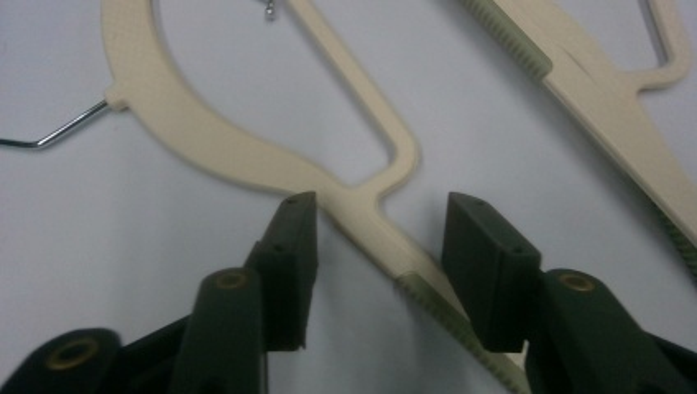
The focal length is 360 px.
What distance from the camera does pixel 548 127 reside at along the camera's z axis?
11.8 cm

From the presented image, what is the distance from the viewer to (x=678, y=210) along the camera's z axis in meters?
0.108

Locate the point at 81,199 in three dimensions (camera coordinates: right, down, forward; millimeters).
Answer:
(-88, 1, 117)

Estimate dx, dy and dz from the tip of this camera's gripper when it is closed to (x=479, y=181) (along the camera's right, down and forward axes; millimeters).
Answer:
(33, -12, 2)

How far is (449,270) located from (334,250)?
3.7cm

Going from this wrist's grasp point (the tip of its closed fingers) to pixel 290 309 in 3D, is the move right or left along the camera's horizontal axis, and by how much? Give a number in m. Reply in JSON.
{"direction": "left", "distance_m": 0.020}

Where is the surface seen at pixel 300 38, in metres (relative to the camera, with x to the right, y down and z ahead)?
(-0.017, -0.057, 0.128)

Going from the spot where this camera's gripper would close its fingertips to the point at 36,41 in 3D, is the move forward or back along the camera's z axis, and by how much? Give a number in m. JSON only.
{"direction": "forward", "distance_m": 0.019}

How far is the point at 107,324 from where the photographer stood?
108 millimetres

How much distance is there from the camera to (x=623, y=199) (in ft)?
0.367

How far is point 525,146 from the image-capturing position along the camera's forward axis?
11.7 cm

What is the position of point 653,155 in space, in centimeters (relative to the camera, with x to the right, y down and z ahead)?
(9.7, -1.3, 11.2)

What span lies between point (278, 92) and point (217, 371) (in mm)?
97

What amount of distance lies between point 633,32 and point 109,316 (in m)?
0.198

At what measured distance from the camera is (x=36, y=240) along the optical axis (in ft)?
0.376

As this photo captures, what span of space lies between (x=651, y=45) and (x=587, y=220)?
0.226 ft

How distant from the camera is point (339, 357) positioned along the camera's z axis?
104 mm

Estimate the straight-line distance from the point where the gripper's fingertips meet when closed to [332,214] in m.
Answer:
0.014

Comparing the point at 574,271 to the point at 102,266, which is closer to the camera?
the point at 574,271

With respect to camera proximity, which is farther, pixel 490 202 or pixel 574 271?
pixel 490 202

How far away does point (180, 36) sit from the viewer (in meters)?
0.130

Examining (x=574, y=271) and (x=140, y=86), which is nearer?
(x=574, y=271)

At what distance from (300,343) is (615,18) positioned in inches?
5.91

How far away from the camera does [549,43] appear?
0.123m
